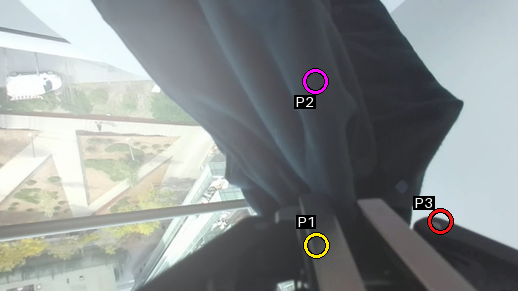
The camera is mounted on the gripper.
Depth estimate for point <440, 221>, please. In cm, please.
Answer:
12.2
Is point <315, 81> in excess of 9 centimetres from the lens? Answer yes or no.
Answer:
yes
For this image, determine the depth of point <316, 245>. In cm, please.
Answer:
9.9
